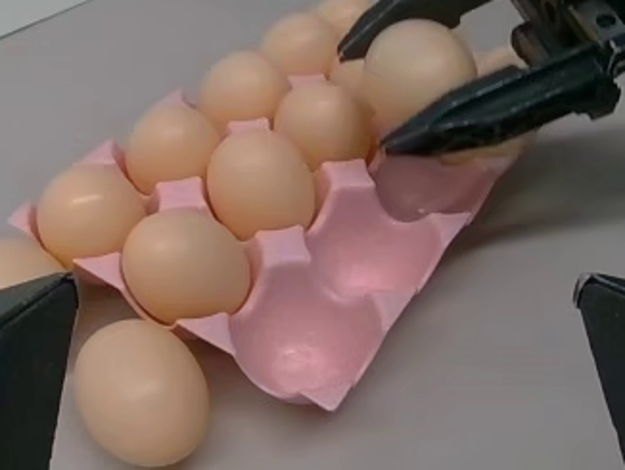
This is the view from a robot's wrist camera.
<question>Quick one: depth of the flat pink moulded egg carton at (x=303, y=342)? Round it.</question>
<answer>26 centimetres</answer>
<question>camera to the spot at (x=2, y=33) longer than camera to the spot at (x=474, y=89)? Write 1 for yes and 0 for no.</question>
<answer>1</answer>
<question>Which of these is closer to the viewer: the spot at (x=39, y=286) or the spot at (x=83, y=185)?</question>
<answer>the spot at (x=39, y=286)</answer>
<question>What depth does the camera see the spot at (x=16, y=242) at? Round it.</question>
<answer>25 centimetres</answer>
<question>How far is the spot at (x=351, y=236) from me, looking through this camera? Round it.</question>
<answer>28 centimetres</answer>
